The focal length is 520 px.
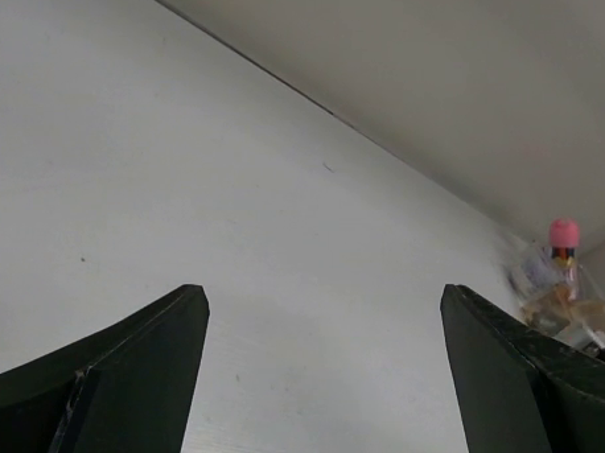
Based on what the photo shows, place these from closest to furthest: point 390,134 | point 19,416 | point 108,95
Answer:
point 19,416 < point 108,95 < point 390,134

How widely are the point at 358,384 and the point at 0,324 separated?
0.274m

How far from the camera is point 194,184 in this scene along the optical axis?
1.524ft

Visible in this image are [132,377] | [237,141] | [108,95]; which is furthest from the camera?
[237,141]

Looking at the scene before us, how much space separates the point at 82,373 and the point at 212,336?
30.5cm

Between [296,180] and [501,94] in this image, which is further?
[501,94]

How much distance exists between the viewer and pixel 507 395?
93mm

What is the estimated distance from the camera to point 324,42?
65.9 centimetres

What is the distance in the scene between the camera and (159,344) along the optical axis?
0.111 meters

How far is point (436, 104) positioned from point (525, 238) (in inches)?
13.74

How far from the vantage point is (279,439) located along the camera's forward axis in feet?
1.202

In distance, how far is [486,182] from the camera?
836mm

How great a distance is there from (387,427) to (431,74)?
465 millimetres

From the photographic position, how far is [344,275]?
52.1cm

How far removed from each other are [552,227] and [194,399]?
2.105 ft

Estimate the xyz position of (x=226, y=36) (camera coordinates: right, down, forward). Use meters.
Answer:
(-0.093, -0.236, 0.654)

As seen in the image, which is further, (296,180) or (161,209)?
(296,180)

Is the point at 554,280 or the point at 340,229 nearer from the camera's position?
the point at 340,229

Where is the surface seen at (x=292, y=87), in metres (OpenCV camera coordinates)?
(-0.012, -0.188, 0.711)

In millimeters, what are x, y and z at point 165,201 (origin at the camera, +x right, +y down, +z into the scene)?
(-111, -20, 432)

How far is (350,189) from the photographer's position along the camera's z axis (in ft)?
2.050

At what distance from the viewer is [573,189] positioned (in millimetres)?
845

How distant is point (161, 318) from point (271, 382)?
29.4 cm
